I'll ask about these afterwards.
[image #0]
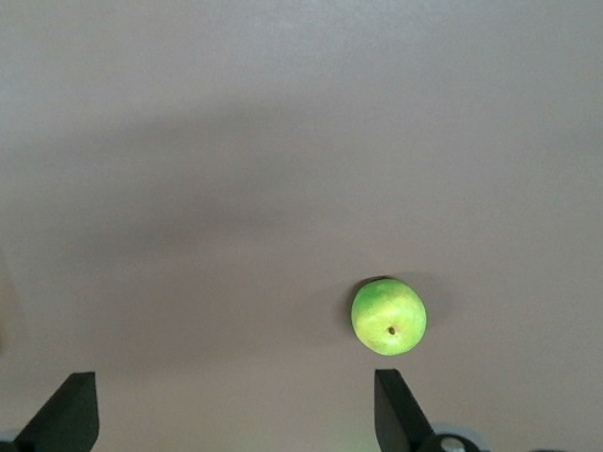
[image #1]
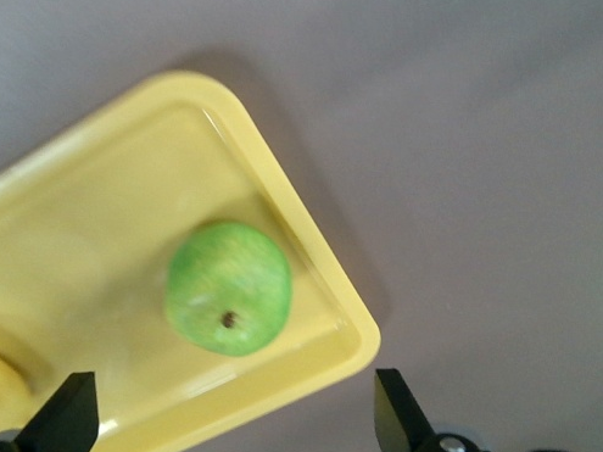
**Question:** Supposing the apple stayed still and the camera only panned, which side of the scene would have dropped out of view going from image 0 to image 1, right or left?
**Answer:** left

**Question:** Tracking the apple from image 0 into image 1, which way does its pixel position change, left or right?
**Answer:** left

